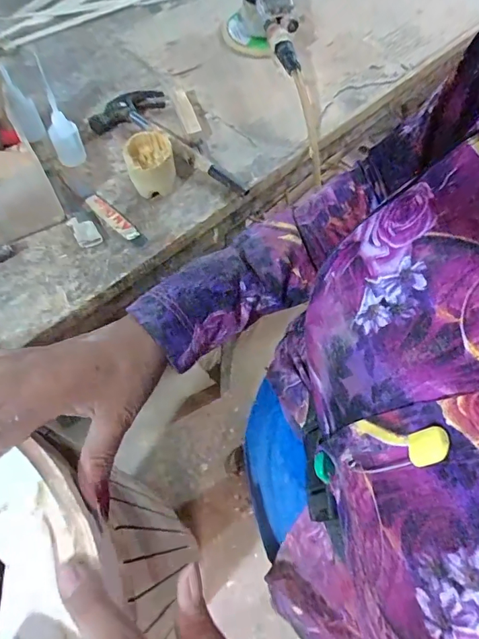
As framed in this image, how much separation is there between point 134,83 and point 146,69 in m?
0.035

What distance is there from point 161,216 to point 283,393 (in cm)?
29.3

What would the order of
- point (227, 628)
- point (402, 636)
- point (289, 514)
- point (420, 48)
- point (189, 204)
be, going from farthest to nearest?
point (227, 628) → point (420, 48) → point (189, 204) → point (289, 514) → point (402, 636)

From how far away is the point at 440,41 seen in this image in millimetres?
680

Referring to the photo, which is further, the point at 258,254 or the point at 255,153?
the point at 255,153

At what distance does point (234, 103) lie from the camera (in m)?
0.611

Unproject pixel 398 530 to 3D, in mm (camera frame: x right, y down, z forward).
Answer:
(60, 79, 162)

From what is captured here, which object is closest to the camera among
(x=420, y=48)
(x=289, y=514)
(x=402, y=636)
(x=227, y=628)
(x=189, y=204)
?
(x=402, y=636)

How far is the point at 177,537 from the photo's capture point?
3.399 ft

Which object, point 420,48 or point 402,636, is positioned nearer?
point 402,636

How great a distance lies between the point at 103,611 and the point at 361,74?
2.346 ft

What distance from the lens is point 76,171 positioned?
0.549 m

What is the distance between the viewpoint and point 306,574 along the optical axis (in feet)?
0.893

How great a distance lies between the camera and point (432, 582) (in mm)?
147

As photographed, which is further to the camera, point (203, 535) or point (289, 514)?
point (203, 535)

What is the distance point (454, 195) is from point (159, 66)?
2.017 feet

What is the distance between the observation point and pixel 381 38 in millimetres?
673

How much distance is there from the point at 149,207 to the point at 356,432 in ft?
1.348

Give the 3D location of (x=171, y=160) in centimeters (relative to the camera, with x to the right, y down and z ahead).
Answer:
(-7.8, -18.2, 49.3)

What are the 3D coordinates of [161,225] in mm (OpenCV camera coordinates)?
(-92, -110, 506)

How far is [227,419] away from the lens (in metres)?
1.206

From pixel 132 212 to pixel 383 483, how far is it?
438mm

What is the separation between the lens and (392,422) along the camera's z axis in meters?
0.170
